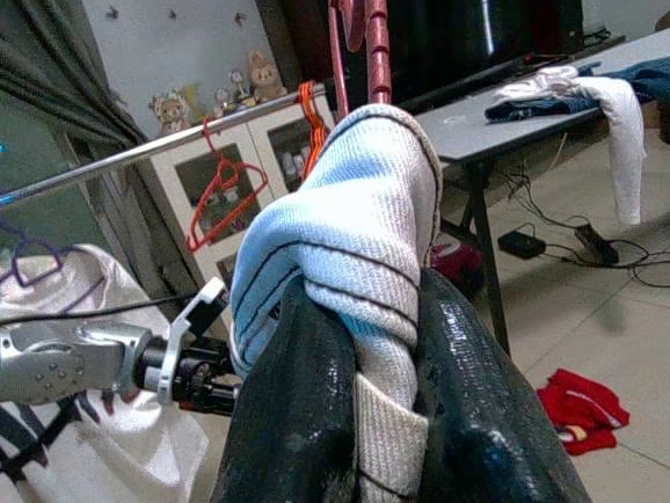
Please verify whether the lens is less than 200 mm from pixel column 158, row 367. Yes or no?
no

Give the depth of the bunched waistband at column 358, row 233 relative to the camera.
69 mm or so.

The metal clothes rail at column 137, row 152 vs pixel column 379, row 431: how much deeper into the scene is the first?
Looks like 673 mm.

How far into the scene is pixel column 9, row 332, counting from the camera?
The depth is 377 mm.

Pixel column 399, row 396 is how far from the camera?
Approximately 64 mm.

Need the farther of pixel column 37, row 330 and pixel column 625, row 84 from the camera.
Pixel column 625, row 84 is further.

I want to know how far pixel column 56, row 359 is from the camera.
384 mm, roughly.

